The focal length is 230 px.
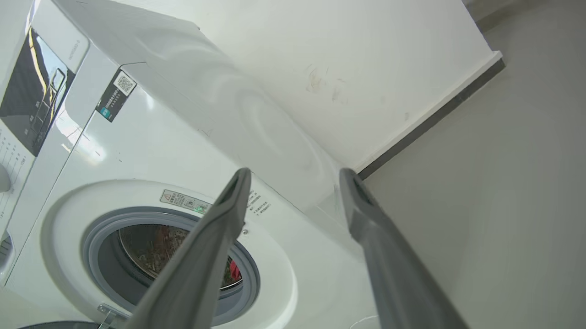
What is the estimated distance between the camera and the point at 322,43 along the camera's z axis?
31.09 inches

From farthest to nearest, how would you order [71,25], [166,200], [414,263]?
[166,200] → [71,25] → [414,263]

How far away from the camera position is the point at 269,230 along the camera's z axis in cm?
35.3

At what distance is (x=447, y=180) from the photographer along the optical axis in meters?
0.685

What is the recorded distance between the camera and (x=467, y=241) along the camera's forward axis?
1.755ft

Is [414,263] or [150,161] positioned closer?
[414,263]

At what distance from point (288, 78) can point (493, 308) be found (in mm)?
843

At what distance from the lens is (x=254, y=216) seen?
13.40 inches

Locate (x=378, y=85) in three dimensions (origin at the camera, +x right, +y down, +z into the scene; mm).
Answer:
(322, -287, 838)

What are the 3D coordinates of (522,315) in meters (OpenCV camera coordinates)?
(0.417, 0.277, 0.379)

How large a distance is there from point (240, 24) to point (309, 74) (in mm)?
294

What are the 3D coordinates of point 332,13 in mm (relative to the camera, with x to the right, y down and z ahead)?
(135, -501, 748)

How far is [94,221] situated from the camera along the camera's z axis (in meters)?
0.372

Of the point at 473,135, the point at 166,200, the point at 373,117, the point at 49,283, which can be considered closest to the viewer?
the point at 166,200

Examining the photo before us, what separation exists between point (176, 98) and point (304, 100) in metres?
0.637

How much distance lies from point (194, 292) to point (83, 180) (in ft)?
1.229

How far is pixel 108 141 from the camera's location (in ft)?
0.949

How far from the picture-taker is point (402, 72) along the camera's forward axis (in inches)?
32.00

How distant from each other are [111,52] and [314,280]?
450 millimetres

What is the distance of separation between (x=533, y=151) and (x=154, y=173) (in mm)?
833

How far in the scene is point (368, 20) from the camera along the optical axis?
0.751 m

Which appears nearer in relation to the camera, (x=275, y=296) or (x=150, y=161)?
(x=150, y=161)
